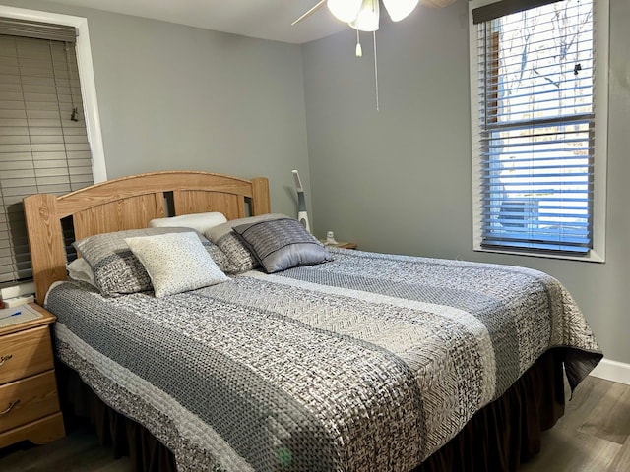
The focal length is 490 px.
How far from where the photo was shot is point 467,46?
115 inches

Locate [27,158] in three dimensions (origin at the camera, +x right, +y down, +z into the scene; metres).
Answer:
(-1.55, -0.42, 2.62)

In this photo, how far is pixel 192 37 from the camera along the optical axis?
3229 mm

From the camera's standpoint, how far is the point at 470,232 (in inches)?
123

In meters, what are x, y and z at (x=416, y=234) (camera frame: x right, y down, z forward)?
(0.71, -0.01, 3.38)

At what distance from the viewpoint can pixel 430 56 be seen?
3.11 meters

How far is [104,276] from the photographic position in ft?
7.55

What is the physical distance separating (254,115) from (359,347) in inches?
99.8

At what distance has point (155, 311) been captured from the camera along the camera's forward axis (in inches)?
78.8

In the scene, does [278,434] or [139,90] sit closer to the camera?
[278,434]

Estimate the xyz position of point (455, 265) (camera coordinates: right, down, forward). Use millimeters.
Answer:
(714, 148, 2479)

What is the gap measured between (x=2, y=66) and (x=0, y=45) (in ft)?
0.33

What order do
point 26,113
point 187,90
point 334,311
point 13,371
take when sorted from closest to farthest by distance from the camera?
point 334,311 → point 13,371 → point 26,113 → point 187,90

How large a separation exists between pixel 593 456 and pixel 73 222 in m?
2.80

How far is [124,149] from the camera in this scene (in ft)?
9.76

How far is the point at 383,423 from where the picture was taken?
1.29 m

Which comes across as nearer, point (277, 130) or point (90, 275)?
point (90, 275)

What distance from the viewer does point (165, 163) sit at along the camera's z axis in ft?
10.4

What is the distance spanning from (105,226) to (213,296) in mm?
1072

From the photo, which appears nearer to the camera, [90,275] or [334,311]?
[334,311]

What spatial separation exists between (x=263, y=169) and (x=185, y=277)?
5.17 feet

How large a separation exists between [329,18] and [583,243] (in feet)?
6.84

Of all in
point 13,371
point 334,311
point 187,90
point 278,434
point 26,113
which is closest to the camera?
point 278,434
